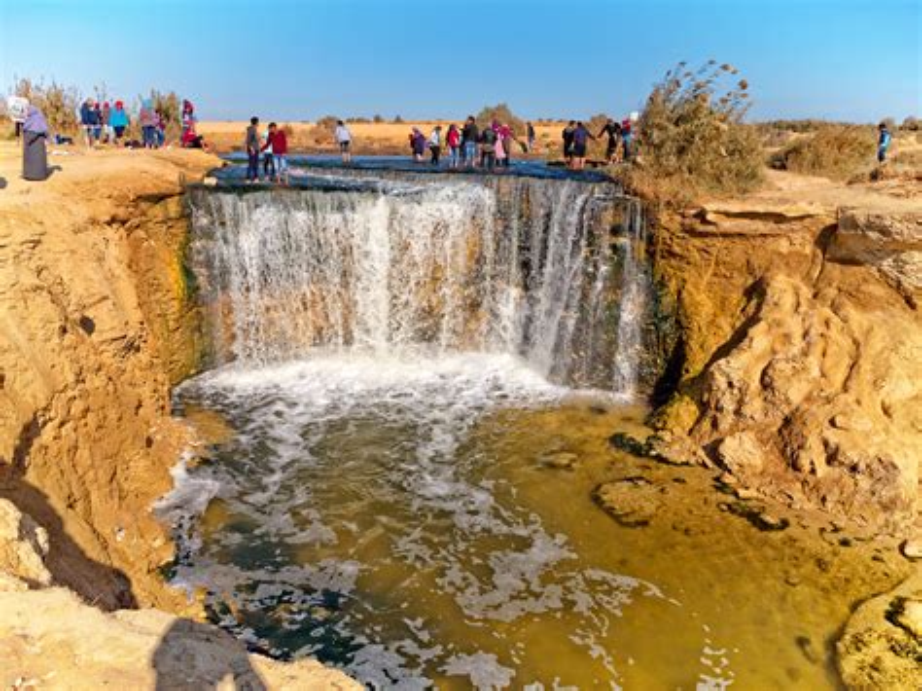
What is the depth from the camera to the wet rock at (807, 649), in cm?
683.2
